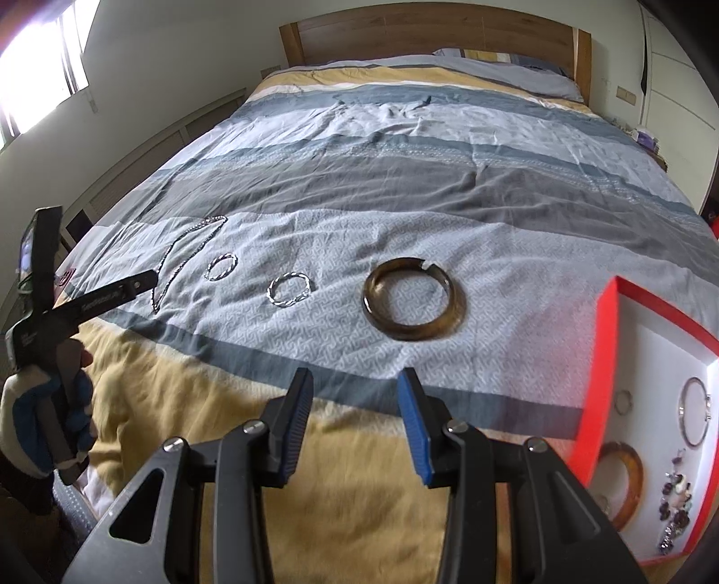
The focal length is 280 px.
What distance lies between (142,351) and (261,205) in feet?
0.77

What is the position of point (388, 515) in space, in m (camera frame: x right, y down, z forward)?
(0.018, 0.120, 0.121)

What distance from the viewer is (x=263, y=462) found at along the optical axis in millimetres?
62

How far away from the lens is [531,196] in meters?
0.28

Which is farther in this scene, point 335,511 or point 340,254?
point 340,254

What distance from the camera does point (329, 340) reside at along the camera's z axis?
0.651ft

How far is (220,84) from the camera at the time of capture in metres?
1.27

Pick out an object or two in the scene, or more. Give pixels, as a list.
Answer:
- red box (602, 359)
- wooden headboard (427, 35)
- necklace (166, 259)
- hoops (210, 272)
- brown bangle (411, 335)

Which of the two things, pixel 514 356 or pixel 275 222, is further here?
pixel 275 222

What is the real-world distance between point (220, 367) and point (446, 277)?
0.20 metres

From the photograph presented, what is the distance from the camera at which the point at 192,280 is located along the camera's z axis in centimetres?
26.9

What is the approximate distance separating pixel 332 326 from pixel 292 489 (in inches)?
4.72

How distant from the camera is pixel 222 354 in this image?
20.5 cm

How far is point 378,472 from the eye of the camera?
138mm

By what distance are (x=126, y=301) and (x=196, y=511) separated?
0.640ft

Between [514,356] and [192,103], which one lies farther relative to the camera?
[192,103]

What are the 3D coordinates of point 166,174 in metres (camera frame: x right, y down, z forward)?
(-0.528, -0.360, 0.576)

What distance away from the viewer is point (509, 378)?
159 mm
